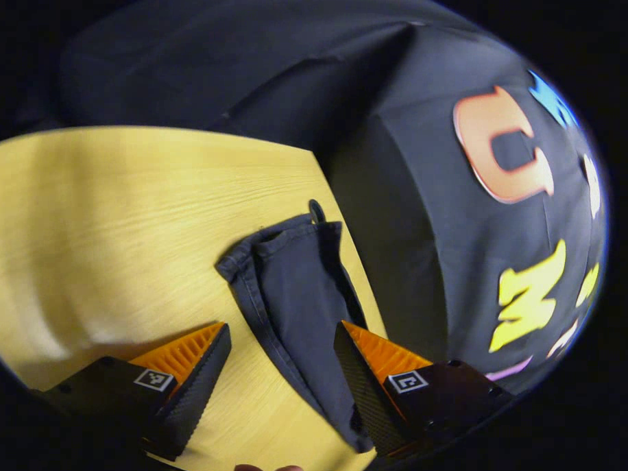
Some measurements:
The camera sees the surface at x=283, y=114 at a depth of 46 centimeters.
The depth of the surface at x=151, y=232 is 10 centimeters.
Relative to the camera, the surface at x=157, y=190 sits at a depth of 11 centimeters.
